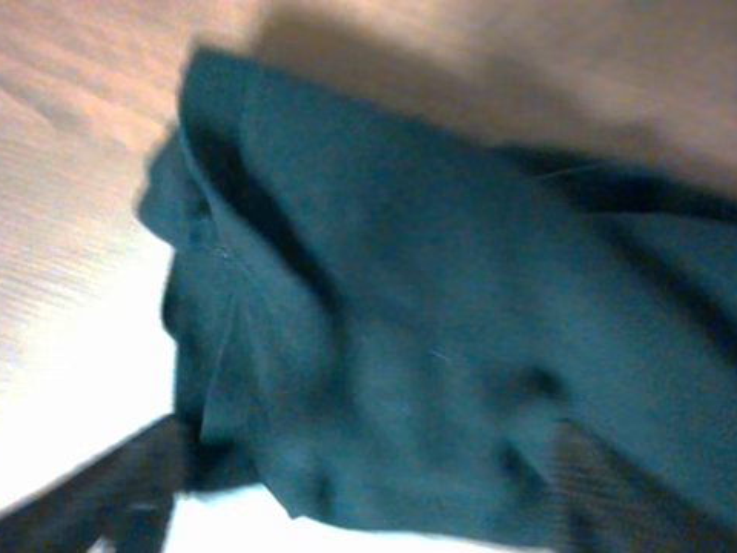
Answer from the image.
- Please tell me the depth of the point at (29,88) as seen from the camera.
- 0.239 meters
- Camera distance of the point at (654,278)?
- 0.213 meters
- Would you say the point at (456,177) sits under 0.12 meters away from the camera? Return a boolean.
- false
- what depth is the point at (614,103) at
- 0.222 meters
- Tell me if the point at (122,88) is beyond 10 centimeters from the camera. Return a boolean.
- true
